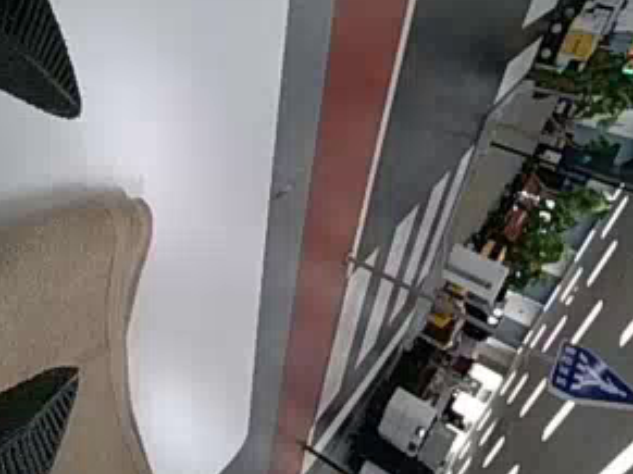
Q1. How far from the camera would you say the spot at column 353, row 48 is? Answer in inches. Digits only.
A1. 93.0

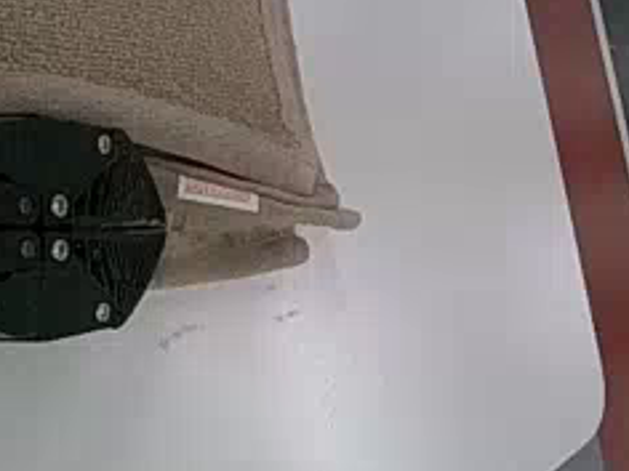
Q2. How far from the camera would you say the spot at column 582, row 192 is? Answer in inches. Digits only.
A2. 89.0

